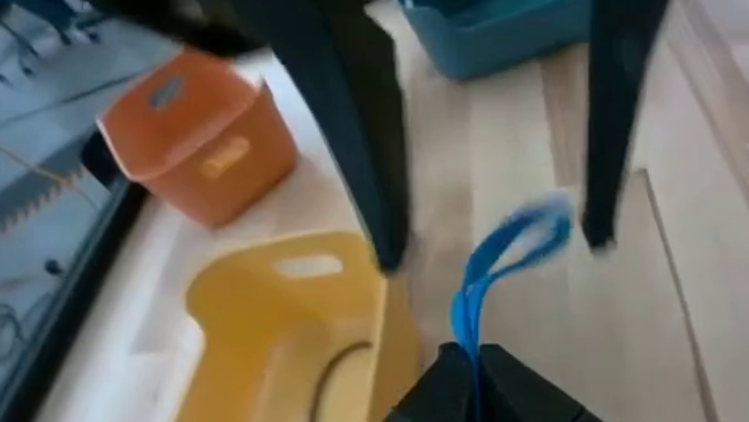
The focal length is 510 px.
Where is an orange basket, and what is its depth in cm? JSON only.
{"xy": [188, 120], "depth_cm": 41.5}
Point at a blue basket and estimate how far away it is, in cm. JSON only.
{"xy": [515, 22], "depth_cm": 29.8}
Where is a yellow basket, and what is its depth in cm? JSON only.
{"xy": [309, 364], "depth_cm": 24.5}
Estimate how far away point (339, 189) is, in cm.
32.1
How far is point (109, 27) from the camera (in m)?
3.76
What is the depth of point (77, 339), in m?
0.33
